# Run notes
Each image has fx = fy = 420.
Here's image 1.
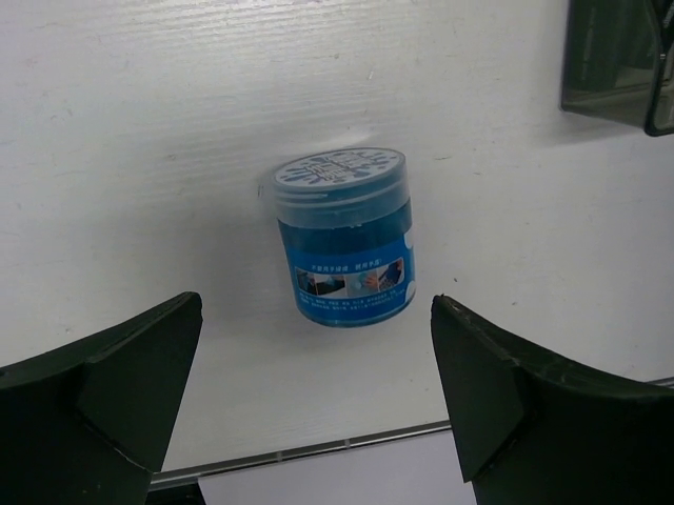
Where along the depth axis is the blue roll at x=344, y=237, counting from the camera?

Roughly 17.5 centimetres.

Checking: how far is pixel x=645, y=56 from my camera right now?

Roughly 17.0 centimetres.

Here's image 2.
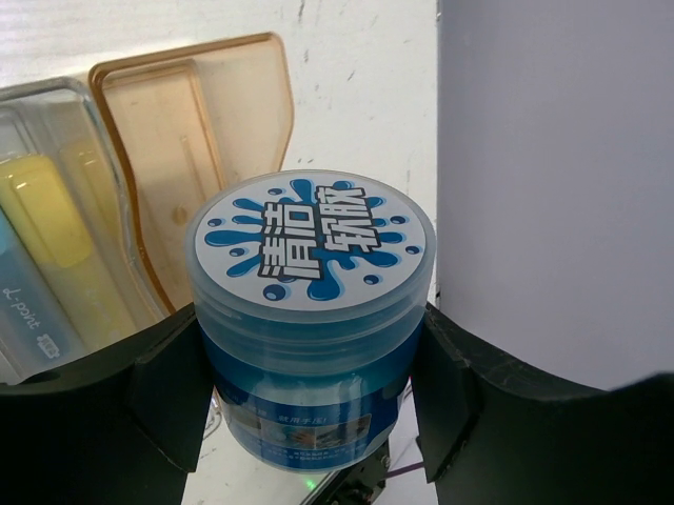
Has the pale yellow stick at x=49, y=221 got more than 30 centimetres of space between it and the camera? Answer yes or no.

No.

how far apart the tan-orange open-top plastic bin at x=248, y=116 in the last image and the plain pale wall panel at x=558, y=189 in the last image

Roughly 32.9 centimetres.

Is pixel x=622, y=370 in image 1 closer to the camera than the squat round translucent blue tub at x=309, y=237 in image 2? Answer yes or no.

No.

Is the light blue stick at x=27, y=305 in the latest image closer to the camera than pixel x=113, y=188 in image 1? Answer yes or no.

Yes.

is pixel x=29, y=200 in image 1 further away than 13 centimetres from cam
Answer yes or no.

Yes.

